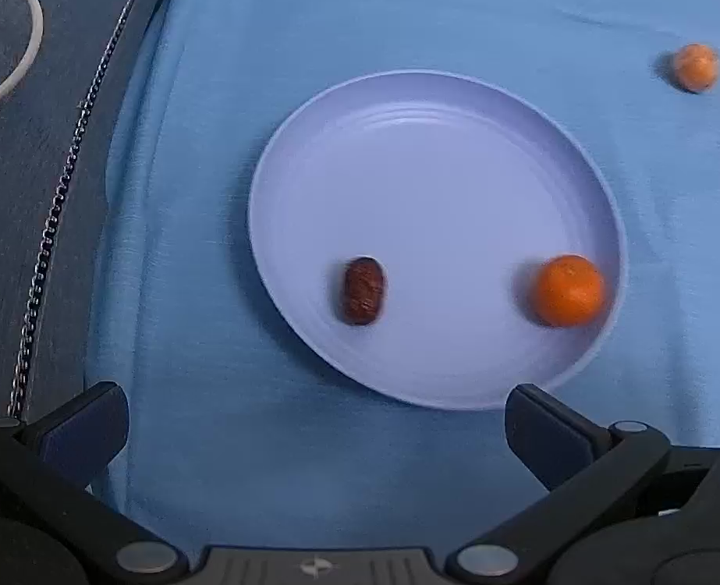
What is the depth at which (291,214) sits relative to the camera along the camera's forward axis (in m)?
0.29

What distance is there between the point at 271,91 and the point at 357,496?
238 millimetres

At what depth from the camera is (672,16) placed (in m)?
0.42

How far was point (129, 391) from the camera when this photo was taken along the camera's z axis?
245 mm

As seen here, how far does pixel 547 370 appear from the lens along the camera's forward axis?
0.892 feet

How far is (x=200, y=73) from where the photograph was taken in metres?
0.33

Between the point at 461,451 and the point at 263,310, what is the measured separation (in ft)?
0.38

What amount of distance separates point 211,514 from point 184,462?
0.087ft

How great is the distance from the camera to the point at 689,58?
37.1 centimetres

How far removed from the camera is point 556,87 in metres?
0.37

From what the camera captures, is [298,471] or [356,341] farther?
[356,341]

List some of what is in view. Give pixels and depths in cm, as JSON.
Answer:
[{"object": "plate", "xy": [416, 133], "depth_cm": 32.6}, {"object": "date", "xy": [362, 291], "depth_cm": 27.0}]

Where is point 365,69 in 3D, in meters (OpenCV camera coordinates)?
(0.005, -0.144, 0.358)

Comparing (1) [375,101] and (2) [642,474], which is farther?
(1) [375,101]

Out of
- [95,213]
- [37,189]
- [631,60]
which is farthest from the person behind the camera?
[631,60]

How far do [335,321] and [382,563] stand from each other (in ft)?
0.71

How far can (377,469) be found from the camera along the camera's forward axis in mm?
257

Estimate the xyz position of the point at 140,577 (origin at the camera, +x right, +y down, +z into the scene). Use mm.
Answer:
(-24, 33, 57)
